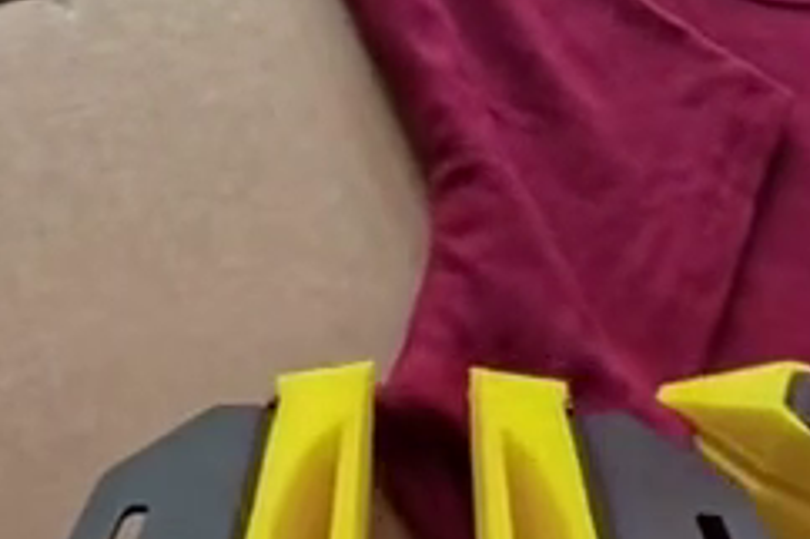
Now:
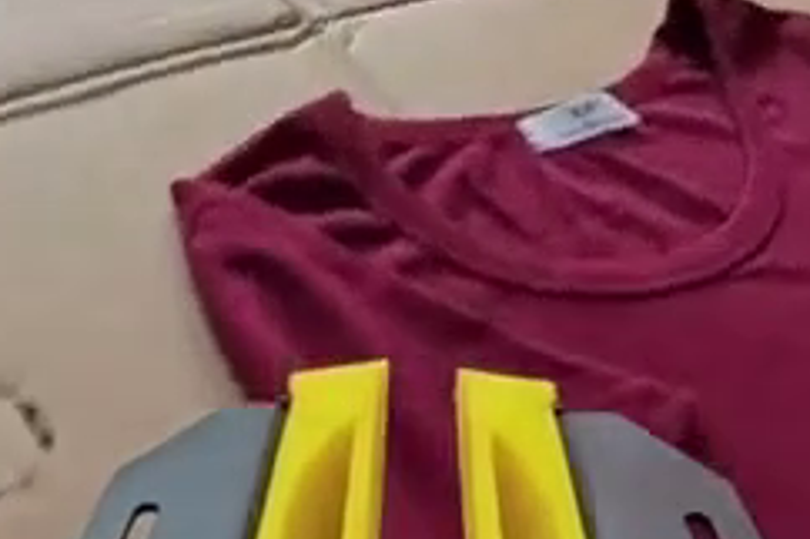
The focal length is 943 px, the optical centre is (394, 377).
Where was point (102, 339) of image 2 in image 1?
out of view
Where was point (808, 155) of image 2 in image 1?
out of view
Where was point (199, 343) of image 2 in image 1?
out of view
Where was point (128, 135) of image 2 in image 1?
out of view
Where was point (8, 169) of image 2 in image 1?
out of view
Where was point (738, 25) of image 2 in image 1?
out of view
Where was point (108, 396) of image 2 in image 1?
out of view
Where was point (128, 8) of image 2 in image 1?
out of view
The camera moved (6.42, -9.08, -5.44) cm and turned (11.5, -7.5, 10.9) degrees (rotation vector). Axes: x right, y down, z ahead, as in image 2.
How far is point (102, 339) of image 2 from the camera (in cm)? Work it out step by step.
In image 1: out of view, so can't triangulate
Estimated depth ≈ 42.5 cm
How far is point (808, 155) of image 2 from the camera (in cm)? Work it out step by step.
In image 1: out of view, so can't triangulate
Estimated depth ≈ 58.7 cm
